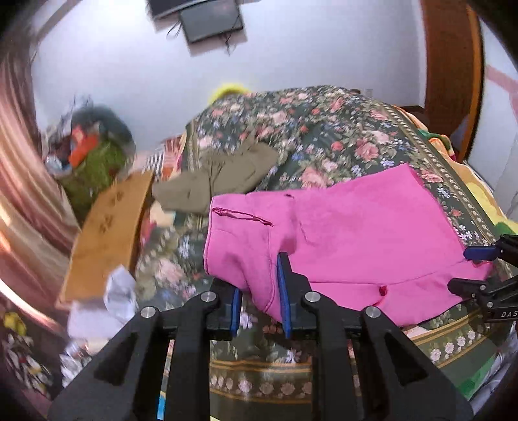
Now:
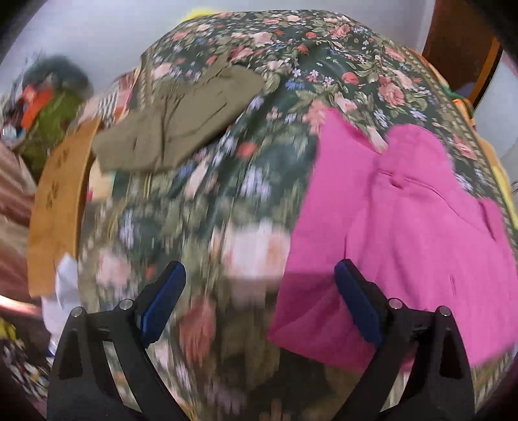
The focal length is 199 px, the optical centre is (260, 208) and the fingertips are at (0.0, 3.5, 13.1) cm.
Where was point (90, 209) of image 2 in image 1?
[155, 232]
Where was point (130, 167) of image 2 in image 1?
[187, 209]
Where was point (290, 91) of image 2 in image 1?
[294, 162]
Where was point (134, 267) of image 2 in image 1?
[185, 272]
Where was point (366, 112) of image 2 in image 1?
[345, 169]
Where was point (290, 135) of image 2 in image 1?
[291, 188]
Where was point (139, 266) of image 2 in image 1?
[189, 272]
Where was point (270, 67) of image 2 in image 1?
[283, 145]
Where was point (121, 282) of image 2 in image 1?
[174, 280]
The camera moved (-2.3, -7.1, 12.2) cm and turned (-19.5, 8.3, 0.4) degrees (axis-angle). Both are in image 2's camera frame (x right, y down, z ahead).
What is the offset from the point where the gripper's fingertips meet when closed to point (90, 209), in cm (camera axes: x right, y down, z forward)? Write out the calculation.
Match in image 1: (155, 232)
Lens distortion: too large to triangulate
Estimated depth: about 20.8 cm
Right of the camera: about -24.4 cm
Down from the camera: about 0.1 cm
Offset = (right, down, depth) - fingertips = (-24.4, 0.1, 20.8) - (0.0, 3.5, 13.1) = (-24.4, -3.4, 7.7) cm
Between the fingers? no
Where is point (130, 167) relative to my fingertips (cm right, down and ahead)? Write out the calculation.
Match in image 1: (187, 209)
Lens distortion: too large to triangulate
Estimated depth: about 26.1 cm
Right of the camera: about -20.3 cm
Down from the camera: about -6.5 cm
Offset = (right, down, depth) - fingertips = (-20.3, -6.5, 26.1) - (0.0, 3.5, 13.1) = (-20.3, -10.0, 13.0) cm
Between the fingers? no
